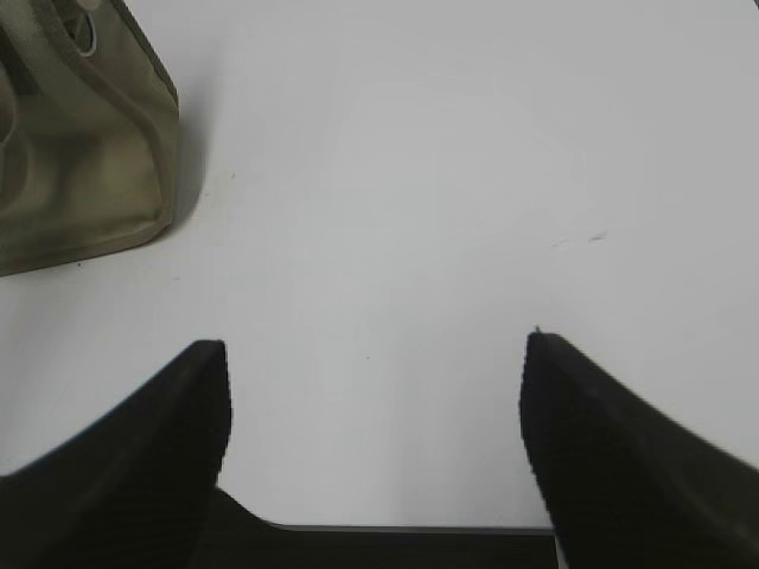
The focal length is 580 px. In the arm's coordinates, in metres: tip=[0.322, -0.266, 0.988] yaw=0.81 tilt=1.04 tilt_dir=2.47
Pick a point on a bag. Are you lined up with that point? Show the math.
Bag: pixel (83, 155)
Spot straight below the gripper: (436, 559)
Offset right in the image: about -0.230 m
Offset up in the image: about 0.259 m
Image right, in the arm's axes = (cos(yaw), sin(yaw)) = (cos(0.81), sin(0.81)) = (0.689, 0.724)
Image up, in the arm's axes = (-sin(yaw), cos(yaw)) = (-0.724, 0.689)
Move = offset right * image right + offset up * image up = -0.230 * (0.689, 0.724) + 0.259 * (-0.724, 0.689) = (-0.346, 0.012) m
Target = tip + move = (0.322, -0.266) + (-0.346, 0.012) = (-0.024, -0.254) m
Distance to move = sqrt((-0.346)^2 + 0.012^2) = 0.346 m
Lined up (within 0.02 m)? 0.346 >= 0.02, so no
